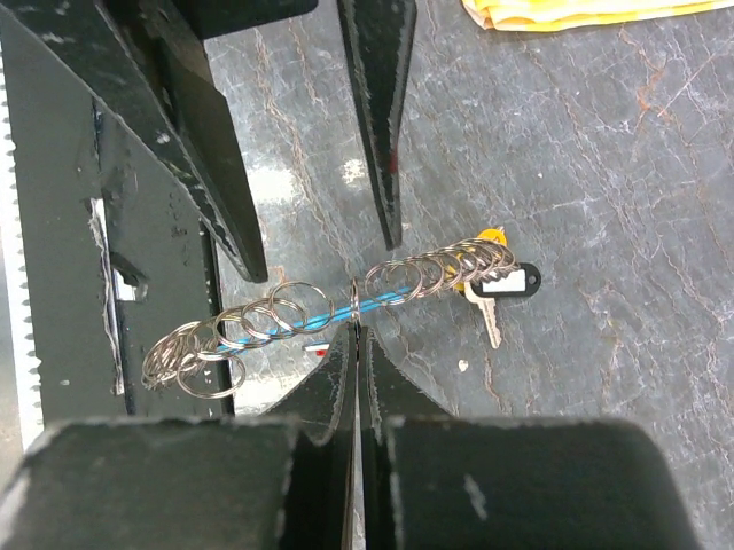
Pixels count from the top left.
The approach depth from the fingertips to the key located at <485, 304> is about 9.4cm.
In the photo, the key located at <485, 304> is found to the right of the gripper.
